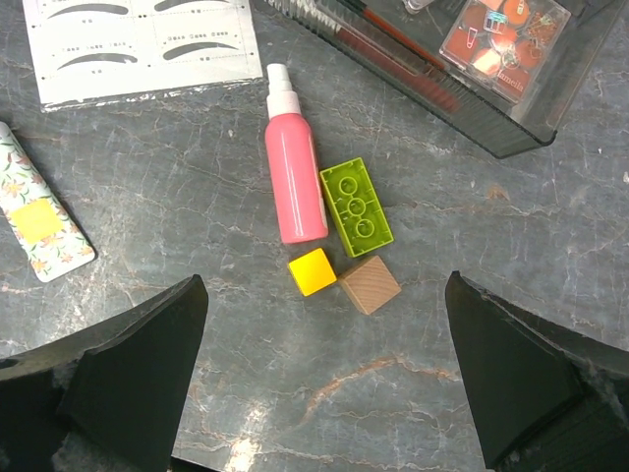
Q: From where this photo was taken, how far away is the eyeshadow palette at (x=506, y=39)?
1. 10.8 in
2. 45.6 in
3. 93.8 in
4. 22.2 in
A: 1
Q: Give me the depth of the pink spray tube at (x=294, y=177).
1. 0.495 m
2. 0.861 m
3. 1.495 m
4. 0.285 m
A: 4
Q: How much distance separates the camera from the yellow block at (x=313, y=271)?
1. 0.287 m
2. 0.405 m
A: 1
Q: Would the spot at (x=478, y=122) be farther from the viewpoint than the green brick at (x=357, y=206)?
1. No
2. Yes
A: 1
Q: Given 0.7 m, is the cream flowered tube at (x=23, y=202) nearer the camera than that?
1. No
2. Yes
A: 2
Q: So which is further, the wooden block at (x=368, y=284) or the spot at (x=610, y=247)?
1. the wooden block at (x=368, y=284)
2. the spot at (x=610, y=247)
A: 2
